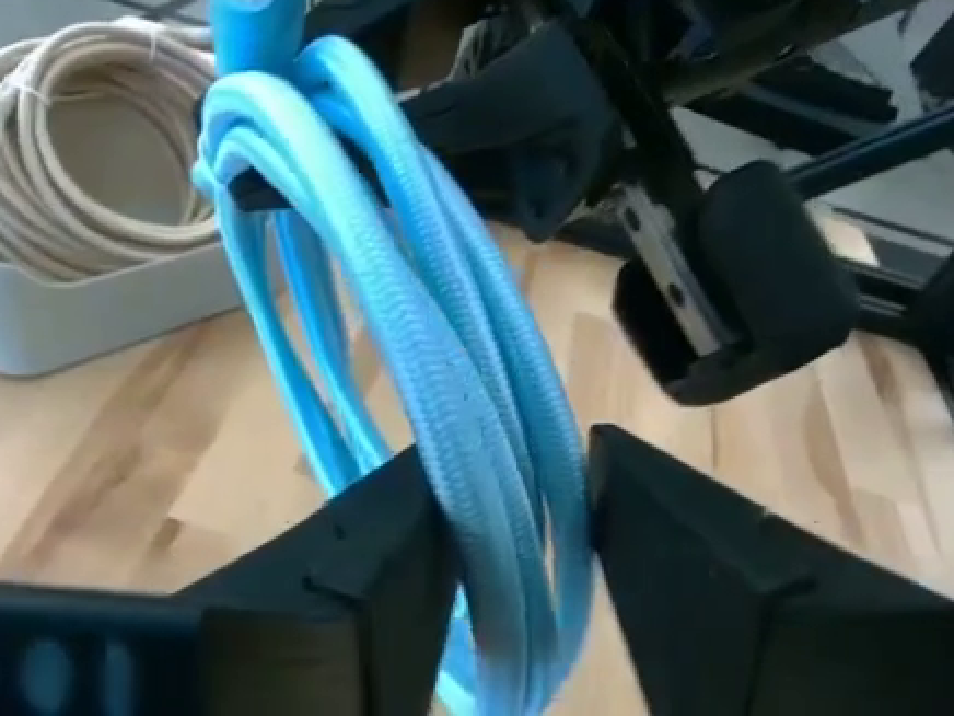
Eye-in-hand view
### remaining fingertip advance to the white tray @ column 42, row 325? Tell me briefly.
21.5cm.

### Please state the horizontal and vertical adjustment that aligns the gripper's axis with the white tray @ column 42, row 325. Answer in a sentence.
Go 19.5cm left and 5.6cm down.

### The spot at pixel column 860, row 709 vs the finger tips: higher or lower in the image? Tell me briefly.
In the image, the spot at pixel column 860, row 709 appears lower than the finger tips.

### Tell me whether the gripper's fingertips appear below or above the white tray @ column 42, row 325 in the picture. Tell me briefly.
In the picture, the gripper's fingertips are below the white tray @ column 42, row 325.

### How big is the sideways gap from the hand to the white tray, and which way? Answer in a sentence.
It comes to 19.5cm left.

